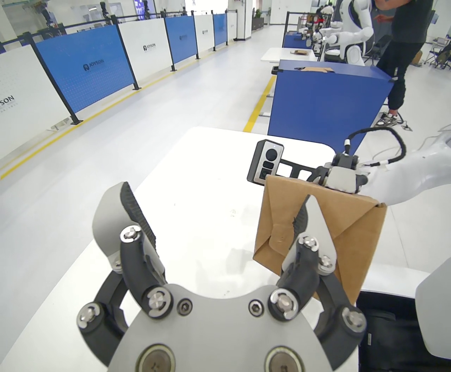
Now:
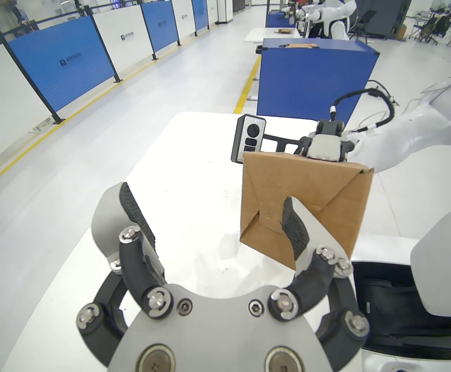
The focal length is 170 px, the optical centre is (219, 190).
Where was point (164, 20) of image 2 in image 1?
[185, 34]
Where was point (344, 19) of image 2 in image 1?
[361, 44]
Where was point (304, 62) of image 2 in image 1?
[319, 86]
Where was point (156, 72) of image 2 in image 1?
[174, 83]
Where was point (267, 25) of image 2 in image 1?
[284, 45]
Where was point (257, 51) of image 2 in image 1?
[273, 72]
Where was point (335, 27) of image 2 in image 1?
[351, 51]
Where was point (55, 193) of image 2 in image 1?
[65, 192]
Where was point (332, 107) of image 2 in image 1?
[347, 140]
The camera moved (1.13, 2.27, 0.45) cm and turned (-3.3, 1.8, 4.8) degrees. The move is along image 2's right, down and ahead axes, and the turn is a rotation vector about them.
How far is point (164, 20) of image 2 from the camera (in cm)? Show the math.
Same point in image 1: (185, 34)
Lens distortion: too large to triangulate
Estimated depth ~ 362.7 cm
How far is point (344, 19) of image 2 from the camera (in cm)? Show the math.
Same point in image 1: (361, 44)
Lens distortion: too large to triangulate
Estimated depth ~ 153.9 cm
